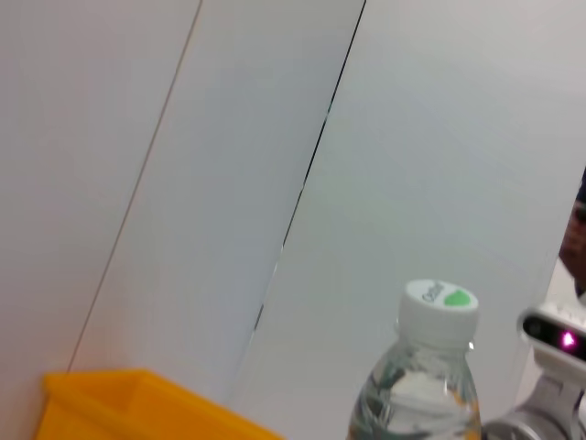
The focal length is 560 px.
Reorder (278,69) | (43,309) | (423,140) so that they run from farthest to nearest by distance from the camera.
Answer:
(423,140) > (278,69) > (43,309)

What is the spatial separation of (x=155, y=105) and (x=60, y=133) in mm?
112

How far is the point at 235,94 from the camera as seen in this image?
0.654 meters

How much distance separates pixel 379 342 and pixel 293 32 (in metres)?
0.468

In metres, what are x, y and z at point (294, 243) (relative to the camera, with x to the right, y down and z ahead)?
(0.013, 0.035, 0.913)

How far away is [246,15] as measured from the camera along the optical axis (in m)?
0.626

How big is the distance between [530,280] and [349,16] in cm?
48.2

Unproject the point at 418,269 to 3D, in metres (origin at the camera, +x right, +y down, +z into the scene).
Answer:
(0.201, 0.071, 0.851)

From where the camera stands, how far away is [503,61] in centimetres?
84.8

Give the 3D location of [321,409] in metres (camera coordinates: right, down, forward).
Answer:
(0.054, 0.290, 0.868)

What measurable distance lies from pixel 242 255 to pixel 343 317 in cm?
20.1

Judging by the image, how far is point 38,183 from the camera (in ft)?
1.444

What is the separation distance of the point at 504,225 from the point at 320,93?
0.340 m

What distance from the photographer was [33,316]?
474 mm

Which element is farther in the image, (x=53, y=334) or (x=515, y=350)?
(x=515, y=350)

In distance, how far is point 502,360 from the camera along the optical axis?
0.803 metres

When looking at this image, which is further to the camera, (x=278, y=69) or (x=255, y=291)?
(x=255, y=291)

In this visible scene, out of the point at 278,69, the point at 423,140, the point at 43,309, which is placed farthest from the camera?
the point at 423,140

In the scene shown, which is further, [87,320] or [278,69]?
[278,69]

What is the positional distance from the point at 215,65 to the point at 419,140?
395 mm

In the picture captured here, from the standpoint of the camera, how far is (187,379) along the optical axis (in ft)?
2.484

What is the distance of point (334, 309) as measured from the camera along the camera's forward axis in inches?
34.69

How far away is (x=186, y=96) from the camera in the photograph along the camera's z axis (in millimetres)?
574
